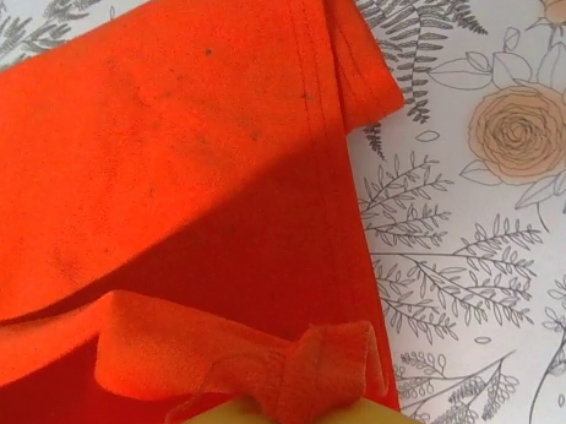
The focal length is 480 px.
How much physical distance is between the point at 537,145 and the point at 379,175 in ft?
0.21

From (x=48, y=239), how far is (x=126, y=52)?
95mm

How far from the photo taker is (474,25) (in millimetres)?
202

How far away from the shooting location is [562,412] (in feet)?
0.56

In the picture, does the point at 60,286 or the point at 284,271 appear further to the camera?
the point at 60,286

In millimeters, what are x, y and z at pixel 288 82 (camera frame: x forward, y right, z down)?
(205, 2, -55)

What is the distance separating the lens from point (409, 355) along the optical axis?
0.19 metres

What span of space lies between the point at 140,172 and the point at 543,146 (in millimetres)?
169

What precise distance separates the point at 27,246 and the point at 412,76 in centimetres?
19.0

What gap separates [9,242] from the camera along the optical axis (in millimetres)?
225

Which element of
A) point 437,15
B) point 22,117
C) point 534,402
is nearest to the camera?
point 534,402

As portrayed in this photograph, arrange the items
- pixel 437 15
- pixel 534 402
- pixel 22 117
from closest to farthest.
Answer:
pixel 534 402, pixel 437 15, pixel 22 117

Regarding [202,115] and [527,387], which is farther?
[202,115]

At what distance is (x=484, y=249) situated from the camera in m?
0.19

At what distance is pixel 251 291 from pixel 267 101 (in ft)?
0.26

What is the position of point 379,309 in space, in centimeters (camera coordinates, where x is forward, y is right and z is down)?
(18.8, 3.8, 3.9)

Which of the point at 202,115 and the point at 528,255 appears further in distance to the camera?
the point at 202,115

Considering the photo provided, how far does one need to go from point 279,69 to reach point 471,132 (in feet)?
0.28

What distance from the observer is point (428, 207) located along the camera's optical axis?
194 mm

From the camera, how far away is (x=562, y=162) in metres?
0.18

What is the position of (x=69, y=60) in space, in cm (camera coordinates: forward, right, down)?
(23.4, -10.4, -7.4)

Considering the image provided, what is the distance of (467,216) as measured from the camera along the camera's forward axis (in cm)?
19.0

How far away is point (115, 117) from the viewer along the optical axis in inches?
8.73
